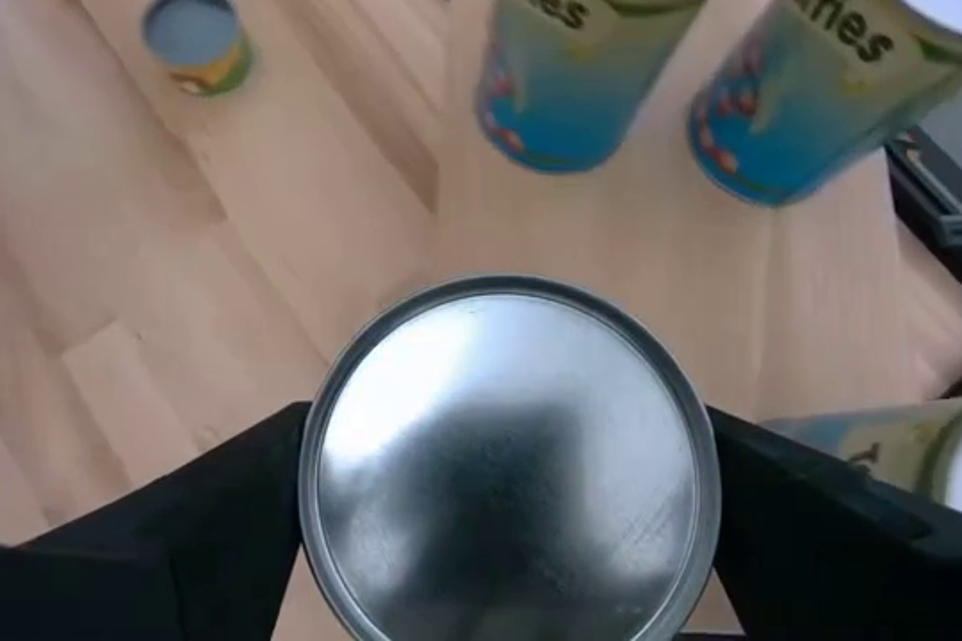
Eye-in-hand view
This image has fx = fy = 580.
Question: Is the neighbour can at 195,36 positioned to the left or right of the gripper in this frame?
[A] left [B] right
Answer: A

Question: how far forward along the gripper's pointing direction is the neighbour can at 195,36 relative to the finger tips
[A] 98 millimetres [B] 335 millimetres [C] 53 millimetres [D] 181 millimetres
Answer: B

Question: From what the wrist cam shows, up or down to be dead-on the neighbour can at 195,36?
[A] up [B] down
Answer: A

